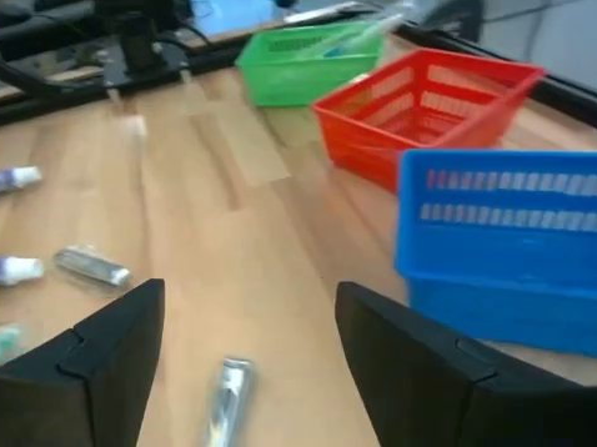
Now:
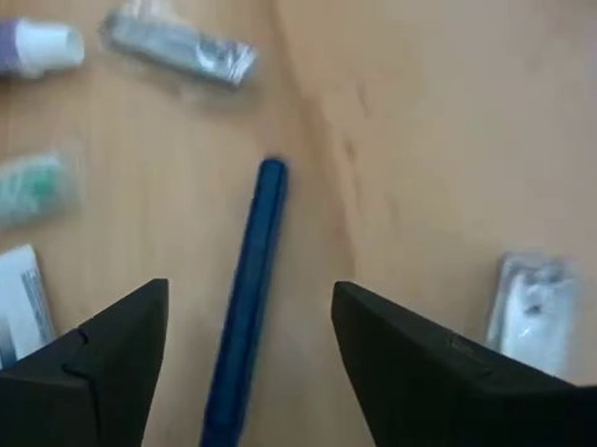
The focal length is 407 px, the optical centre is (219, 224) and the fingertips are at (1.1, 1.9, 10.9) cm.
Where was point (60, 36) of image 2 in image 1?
[30, 263]
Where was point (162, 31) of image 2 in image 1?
[86, 259]
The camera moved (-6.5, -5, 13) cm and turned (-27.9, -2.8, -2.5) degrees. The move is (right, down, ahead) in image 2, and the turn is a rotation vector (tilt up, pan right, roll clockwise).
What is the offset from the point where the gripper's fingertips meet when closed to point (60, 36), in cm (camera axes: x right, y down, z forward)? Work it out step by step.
In image 1: (30, 263)
Lens distortion: small, but there's too little parallax to triangulate reliably
Depth by eye ≈ 16.8 cm
Right of the camera = (x - centre x) · depth / focal length = (60 - 219) · 16.8 / 407 = -6.6 cm
Down from the camera = (y - centre y) · depth / focal length = (36 - 224) · 16.8 / 407 = -7.8 cm
Offset = (right, down, depth) - fingertips = (-6.6, -7.8, 16.8) - (1.1, 1.9, 10.9) = (-7.7, -9.7, 5.9) cm
Between the fingers? no
